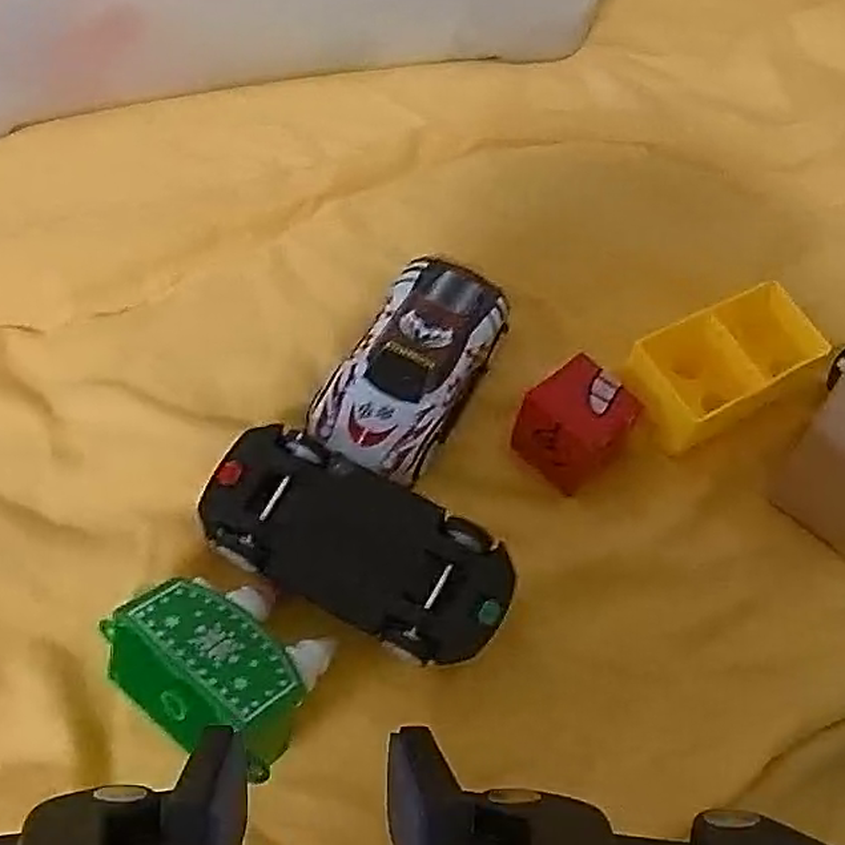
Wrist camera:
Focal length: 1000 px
the on-screen vertical direction for getting the green toy at (204, 667) to the yellow brick at (729, 367) is up
Toward the green toy at (204, 667), the red cube at (576, 421) must move in the image in this vertical direction: down.
direction to move the green toy at (204, 667) to reach the yellow brick at (729, 367), left or right: right
The side of the image the yellow brick at (729, 367) must move toward to reach the red cube at (576, 421) is the left.
If the robot picked up the black car at (357, 547), it would carry it to the green toy at (204, 667) by moving it to the left in the frame.
In this picture, the yellow brick at (729, 367) is positioned, with respect to the white car at (410, 367), to the right.
The vertical direction in the picture that takes the black car at (357, 547) to the yellow brick at (729, 367) is up.
